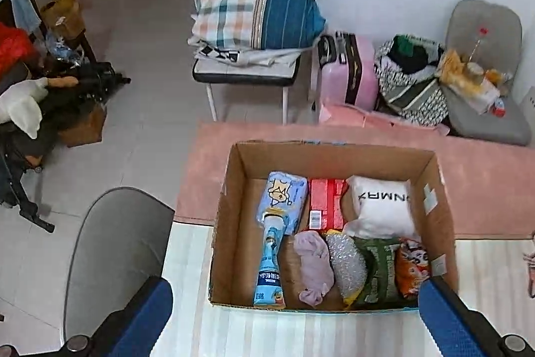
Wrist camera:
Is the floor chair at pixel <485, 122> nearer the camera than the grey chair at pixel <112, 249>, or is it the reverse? grey chair
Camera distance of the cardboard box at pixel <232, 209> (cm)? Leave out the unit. 50.0
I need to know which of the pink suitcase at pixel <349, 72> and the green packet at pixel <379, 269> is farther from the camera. pink suitcase
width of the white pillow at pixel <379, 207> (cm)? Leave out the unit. 12.0
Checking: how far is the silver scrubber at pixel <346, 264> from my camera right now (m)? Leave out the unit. 0.469
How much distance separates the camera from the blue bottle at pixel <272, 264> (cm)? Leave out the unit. 43.7
